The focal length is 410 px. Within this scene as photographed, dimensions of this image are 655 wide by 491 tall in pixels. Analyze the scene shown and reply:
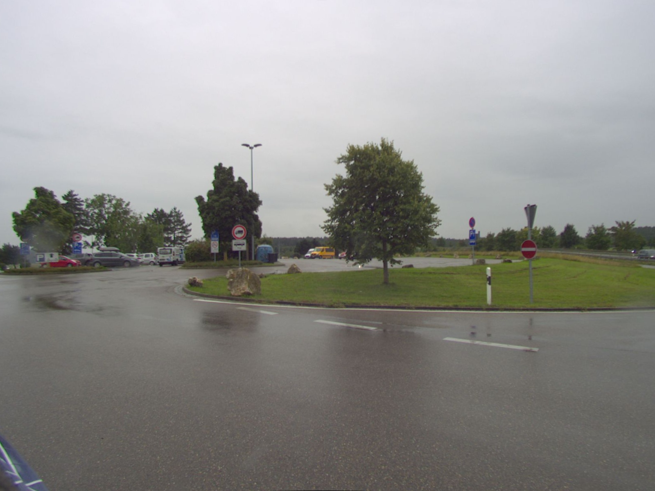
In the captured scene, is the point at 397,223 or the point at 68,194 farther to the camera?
the point at 68,194

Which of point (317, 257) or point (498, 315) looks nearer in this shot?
point (498, 315)

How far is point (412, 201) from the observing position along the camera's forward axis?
1452 centimetres

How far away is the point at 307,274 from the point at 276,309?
928cm

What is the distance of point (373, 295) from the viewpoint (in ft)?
46.6

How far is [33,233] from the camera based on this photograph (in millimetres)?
30631

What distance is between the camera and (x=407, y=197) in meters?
14.8

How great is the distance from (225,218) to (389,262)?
18954mm

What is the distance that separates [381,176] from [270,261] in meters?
21.5

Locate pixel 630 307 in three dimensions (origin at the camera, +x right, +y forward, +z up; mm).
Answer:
(8740, 11864, -1746)

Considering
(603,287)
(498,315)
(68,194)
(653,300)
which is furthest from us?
(68,194)

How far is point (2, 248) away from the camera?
74.9m

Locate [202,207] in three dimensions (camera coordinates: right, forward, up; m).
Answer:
(-9.83, 32.11, 2.94)

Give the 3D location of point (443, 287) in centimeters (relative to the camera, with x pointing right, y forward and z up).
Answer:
(468, 1646, -165)

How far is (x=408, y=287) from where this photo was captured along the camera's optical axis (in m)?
16.1

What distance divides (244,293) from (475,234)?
50.7ft

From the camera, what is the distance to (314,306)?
1158 cm

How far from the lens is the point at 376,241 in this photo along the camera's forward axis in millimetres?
15530

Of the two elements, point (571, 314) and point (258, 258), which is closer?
point (571, 314)

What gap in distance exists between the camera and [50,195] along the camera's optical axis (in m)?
32.5

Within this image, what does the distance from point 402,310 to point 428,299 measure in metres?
3.16

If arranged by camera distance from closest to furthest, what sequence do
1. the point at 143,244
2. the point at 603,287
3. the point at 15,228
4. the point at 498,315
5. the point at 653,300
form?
the point at 498,315
the point at 653,300
the point at 603,287
the point at 15,228
the point at 143,244

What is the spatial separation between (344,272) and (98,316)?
1190 cm
